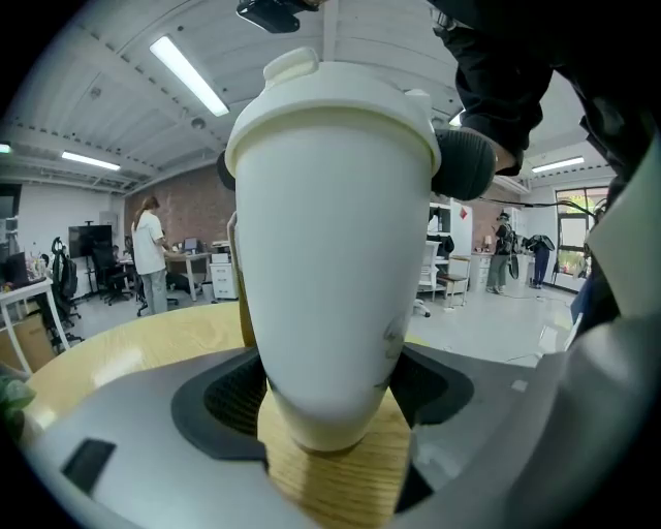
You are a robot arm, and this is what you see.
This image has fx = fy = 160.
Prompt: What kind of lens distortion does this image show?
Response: Wide-angle fisheye distortion

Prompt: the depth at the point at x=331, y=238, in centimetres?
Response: 8.9 cm

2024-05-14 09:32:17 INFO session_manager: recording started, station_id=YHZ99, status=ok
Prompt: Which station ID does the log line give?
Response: YHZ99

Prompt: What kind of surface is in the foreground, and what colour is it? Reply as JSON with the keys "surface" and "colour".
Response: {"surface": "wooden tabletop", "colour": "light yellowish brown"}

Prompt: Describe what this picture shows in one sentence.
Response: A fisheye view from a gripper shows a large white lidded cup up close between its jaws, with an open office and a few people in the background.

